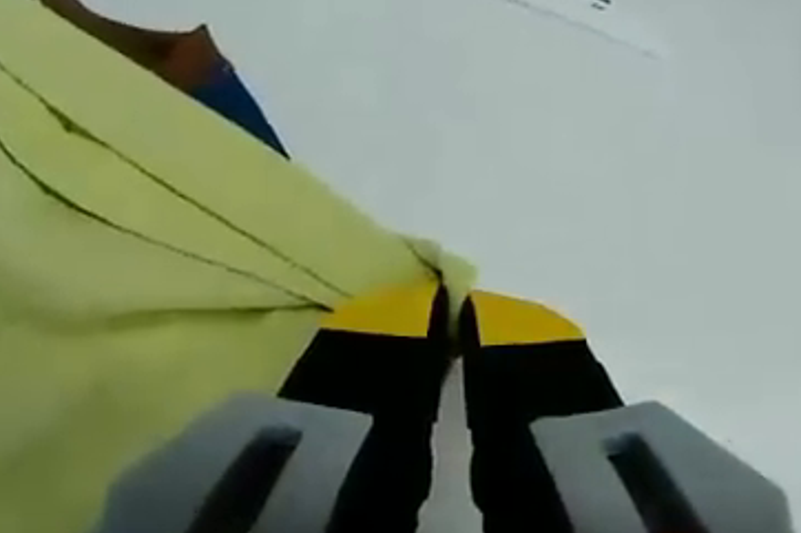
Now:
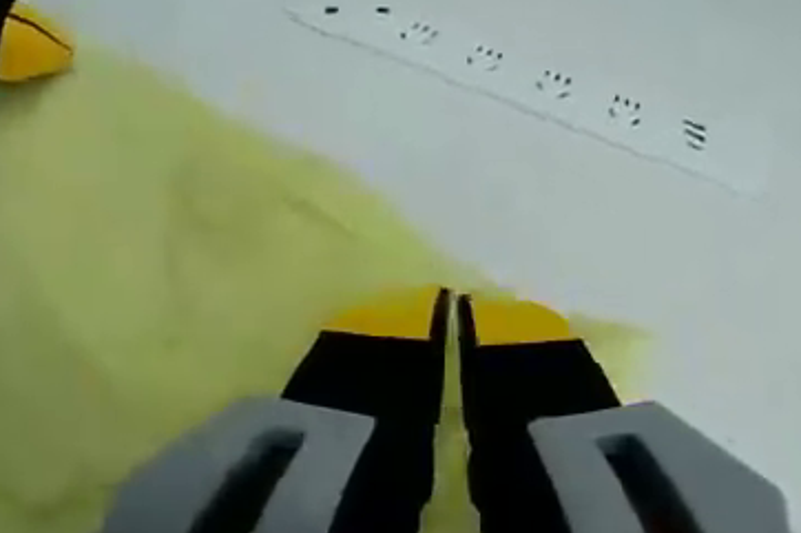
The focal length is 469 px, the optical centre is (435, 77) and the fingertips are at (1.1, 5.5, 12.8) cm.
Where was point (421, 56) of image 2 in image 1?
out of view
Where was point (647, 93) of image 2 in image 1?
out of view
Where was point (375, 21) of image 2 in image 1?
out of view
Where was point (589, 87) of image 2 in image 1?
out of view
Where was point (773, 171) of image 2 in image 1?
[687, 43]
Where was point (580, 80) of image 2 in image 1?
out of view
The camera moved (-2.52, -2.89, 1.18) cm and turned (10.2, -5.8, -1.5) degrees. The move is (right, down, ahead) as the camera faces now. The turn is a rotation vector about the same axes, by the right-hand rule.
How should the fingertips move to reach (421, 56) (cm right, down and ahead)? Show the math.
Match in image 1: out of view, so can't triangulate
Depth ≈ 25.9 cm
Right of the camera = (x - centre x) × depth / focal length = (421 - 435) × 25.9 / 469 = -0.8 cm
Down from the camera = (y - centre y) × depth / focal length = (56 - 77) × 25.9 / 469 = -1.2 cm
From the fingertips = (right, down, depth) - fingertips = (-0.8, -1.2, 25.9) - (1.1, 5.5, 12.8) = (-1.9, -6.7, 13.1) cm
If I closed now, would that point be between the fingertips? no
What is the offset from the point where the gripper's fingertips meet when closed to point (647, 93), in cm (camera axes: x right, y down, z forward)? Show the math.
Match in image 1: out of view, so can't triangulate
Depth ≈ 25.3 cm
Right of the camera ≈ 12.3 cm
Down from the camera ≈ 1.0 cm
From the fingertips = (right, down, depth) - fingertips = (12.3, 1.0, 25.3) - (1.1, 5.5, 12.8) = (11.2, -4.5, 12.5) cm
If I closed now, would that point be between the fingertips? no
